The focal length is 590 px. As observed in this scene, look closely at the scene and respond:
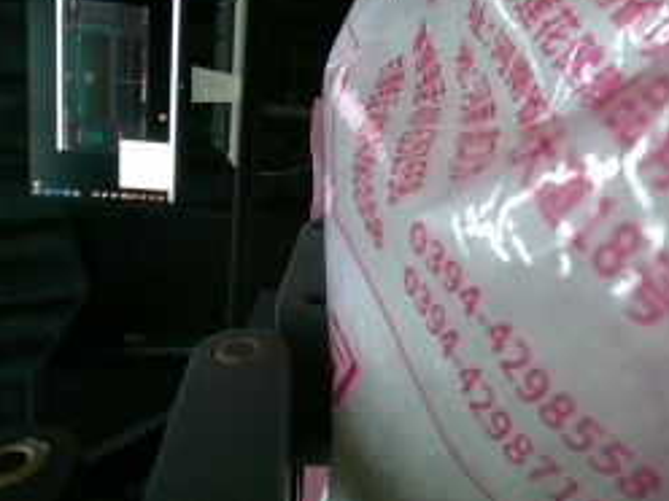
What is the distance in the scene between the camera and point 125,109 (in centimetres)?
200.5

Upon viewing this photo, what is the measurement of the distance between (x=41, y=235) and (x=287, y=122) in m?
1.408

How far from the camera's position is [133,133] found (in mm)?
2023

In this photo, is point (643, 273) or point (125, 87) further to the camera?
point (125, 87)

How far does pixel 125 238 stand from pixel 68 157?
0.320 m

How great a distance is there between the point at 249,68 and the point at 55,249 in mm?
1639

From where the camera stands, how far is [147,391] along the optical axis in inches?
74.62

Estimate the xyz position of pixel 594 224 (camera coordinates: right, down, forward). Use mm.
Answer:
(25, -2, 54)

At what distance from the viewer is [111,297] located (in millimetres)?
2216

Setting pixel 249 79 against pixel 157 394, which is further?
pixel 157 394

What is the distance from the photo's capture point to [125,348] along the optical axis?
205.2cm

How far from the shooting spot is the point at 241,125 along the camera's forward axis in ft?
4.456

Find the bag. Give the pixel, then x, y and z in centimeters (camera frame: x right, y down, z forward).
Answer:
[632,273], at (2.8, 0.2, 5.2)

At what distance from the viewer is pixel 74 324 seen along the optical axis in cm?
220.9

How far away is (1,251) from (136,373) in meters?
1.115

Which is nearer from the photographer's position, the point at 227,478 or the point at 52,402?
the point at 227,478

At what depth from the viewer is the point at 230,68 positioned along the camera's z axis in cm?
165.3

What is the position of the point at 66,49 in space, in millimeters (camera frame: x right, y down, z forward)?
(-845, -638, 1960)
